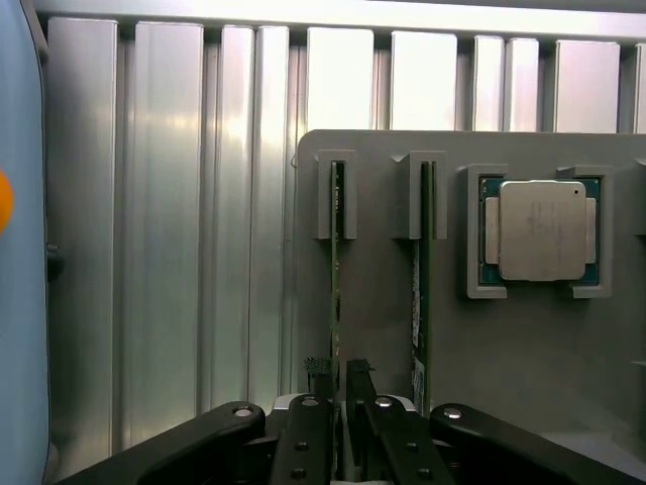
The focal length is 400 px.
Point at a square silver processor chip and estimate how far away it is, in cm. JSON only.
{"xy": [541, 216], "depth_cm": 16.8}
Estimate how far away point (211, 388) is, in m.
0.188
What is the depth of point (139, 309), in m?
0.186
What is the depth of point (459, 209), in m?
0.179
